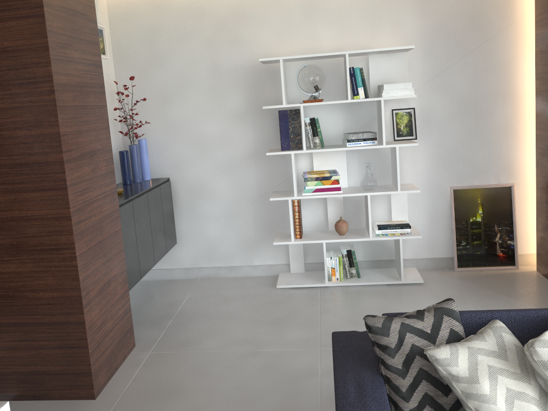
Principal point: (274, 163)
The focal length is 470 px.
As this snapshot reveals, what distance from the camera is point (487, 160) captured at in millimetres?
3810

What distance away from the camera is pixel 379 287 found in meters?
3.67

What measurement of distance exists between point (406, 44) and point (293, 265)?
2.04m

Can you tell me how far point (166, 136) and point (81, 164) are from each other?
1554 millimetres

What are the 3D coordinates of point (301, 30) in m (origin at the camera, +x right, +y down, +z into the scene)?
(0.22, -1.07, 3.81)

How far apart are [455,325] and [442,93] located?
2.42 metres

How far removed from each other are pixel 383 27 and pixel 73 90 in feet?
7.92

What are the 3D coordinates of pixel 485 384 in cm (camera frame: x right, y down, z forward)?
(68, 71, 151)

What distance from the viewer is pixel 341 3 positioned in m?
3.76

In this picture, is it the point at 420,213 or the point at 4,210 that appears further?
the point at 420,213

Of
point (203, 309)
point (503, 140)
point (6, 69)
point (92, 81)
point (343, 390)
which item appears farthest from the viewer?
point (503, 140)

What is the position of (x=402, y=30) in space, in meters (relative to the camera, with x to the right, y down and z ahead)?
(1.01, -1.05, 3.74)

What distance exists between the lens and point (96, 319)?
2552 millimetres

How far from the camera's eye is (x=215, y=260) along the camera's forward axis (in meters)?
4.14

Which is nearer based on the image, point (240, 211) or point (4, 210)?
point (4, 210)

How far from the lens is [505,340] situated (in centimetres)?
168

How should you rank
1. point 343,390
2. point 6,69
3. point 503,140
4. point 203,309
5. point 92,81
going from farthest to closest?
point 503,140, point 203,309, point 92,81, point 6,69, point 343,390

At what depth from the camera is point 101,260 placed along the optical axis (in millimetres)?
2660

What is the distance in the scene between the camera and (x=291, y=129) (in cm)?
369

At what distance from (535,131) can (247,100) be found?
227 centimetres

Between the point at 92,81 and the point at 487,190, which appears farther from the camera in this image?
the point at 487,190

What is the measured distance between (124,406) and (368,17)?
10.3ft

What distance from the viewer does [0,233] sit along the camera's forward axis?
2417mm
